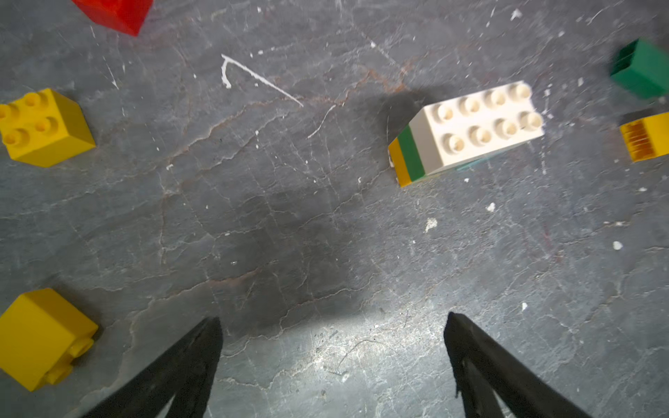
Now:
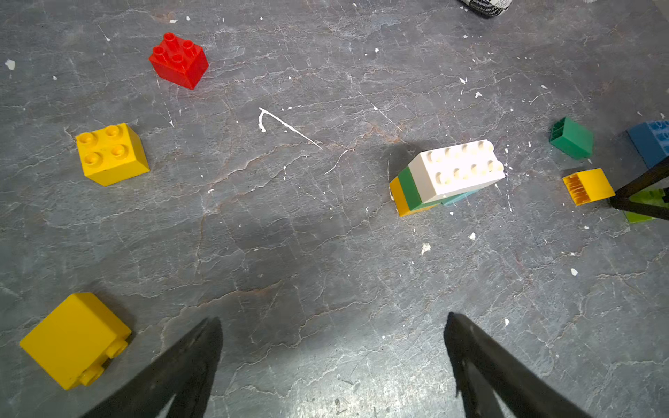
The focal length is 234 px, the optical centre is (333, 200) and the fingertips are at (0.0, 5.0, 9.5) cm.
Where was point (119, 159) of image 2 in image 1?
[48, 135]
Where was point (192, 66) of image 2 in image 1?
[127, 4]
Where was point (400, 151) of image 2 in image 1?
[404, 103]
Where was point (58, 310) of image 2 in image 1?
[8, 312]
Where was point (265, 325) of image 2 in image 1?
[242, 316]
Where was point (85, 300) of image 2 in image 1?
[37, 300]
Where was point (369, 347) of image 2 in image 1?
[359, 337]
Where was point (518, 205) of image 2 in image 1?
[555, 165]
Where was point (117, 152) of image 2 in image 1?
[43, 126]
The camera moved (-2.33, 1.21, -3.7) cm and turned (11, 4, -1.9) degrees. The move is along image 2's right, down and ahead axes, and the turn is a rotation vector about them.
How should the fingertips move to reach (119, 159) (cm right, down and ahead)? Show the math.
In image 1: (48, 135)
Lens distortion: small
Without the rotation = (48, 135) rotated by (-11, -4, 1.9) degrees = (18, 168)
Shift in x = 18 - 119 = -101 px
Pixels from centre = 18 - 333 = -315 px
Depth = (focal length * move right - pixels from centre * move ahead) / shift = (234 * (-2.33) - (-315) * (-3.7)) / (-101) = (-545.22 - 1165.5) / (-101) = -1710.72 / (-101) = 16.9 cm
Right of the camera ≈ -15.5 cm
Down from the camera ≈ -2.8 cm
Offset = (right, down, depth) - fingertips = (-15.5, -2.8, 16.9) - (0.0, 5.0, 9.5) = (-15.5, -7.8, 7.4) cm
Between the fingers? no
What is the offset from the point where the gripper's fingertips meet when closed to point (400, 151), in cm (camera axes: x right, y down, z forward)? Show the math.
In image 1: (404, 103)
Lens distortion: small
Without the rotation = (404, 103) rotated by (-11, -4, 1.9) degrees = (385, 155)
Shift in x = 385 - 400 = -15 px
Pixels from centre = 385 - 333 = 52 px
Depth = (focal length * move right - pixels from centre * move ahead) / shift = (234 * (-2.33) - 52 * (-3.7)) / (-15) = (-545.22 - (-192.4)) / (-15) = -352.82 / (-15) = 23.5 cm
Right of the camera ≈ 6.7 cm
Down from the camera ≈ -4.5 cm
Offset = (right, down, depth) - fingertips = (6.7, -4.5, 23.5) - (0.0, 5.0, 9.5) = (6.7, -9.5, 14.0) cm
Between the fingers? no
